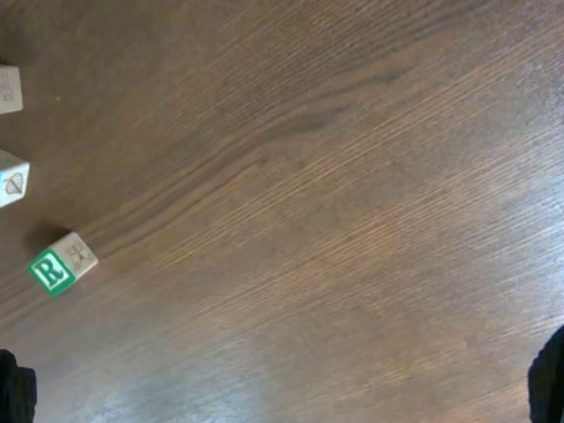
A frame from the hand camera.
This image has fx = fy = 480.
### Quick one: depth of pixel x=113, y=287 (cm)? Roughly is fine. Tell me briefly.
The distance between the lens and pixel x=113, y=287 is 36 centimetres.

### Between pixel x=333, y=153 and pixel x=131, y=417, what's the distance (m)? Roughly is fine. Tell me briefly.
The straight-line distance between pixel x=333, y=153 and pixel x=131, y=417 is 0.29 metres.

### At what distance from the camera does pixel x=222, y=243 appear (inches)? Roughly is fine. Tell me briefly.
The distance from the camera to pixel x=222, y=243 is 13 inches.

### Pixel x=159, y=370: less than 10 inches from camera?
No.

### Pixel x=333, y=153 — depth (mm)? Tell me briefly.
The z-distance from the camera to pixel x=333, y=153 is 301 millimetres.

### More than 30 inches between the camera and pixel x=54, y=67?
No.

